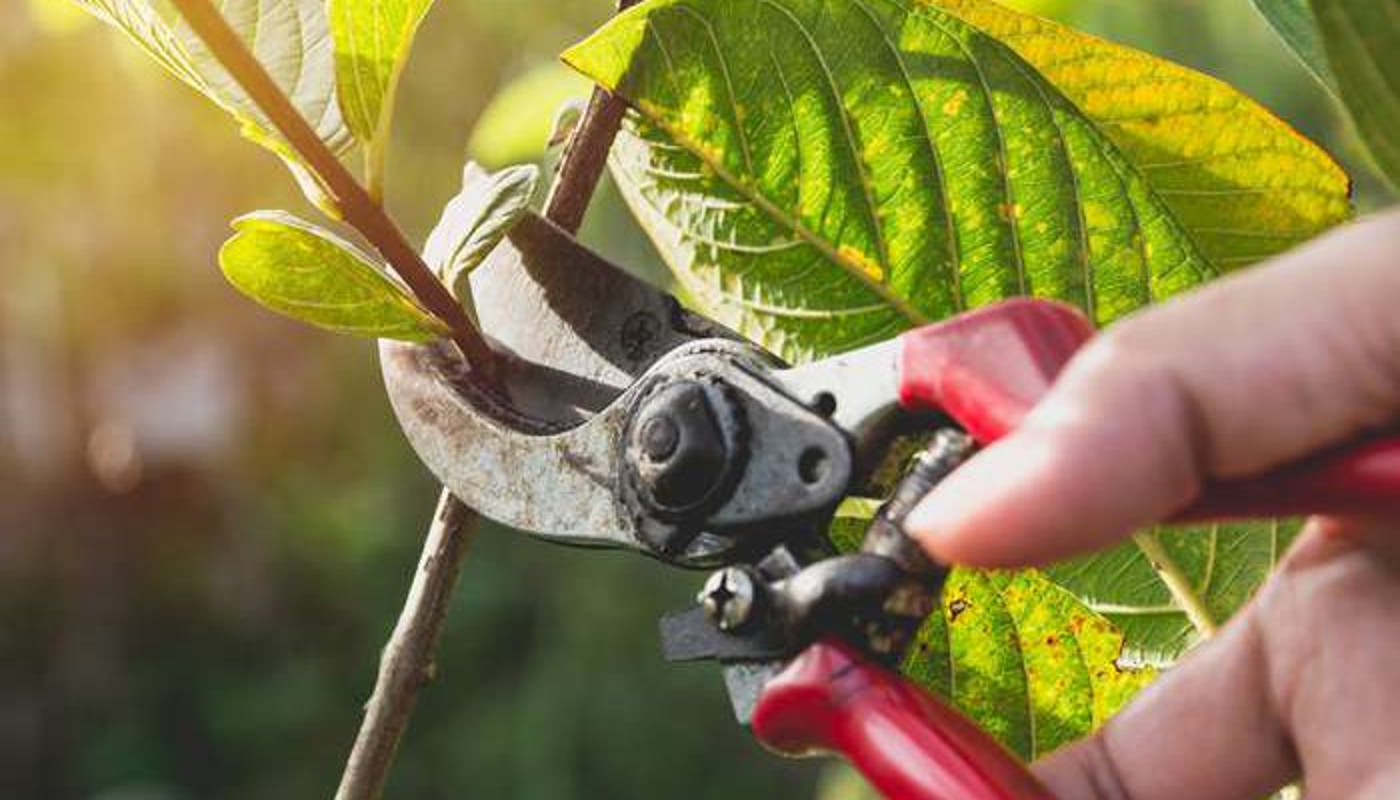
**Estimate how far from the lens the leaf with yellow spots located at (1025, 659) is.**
~47.4cm

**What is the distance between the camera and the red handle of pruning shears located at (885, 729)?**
~39.1cm

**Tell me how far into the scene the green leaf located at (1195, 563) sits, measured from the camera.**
~47.8cm

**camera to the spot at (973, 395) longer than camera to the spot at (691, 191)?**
no

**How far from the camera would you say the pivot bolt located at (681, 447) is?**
~42.6cm

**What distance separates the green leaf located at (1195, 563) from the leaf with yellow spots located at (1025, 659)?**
~3.5cm

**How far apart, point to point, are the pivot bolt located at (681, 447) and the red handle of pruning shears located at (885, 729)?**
~6.1cm

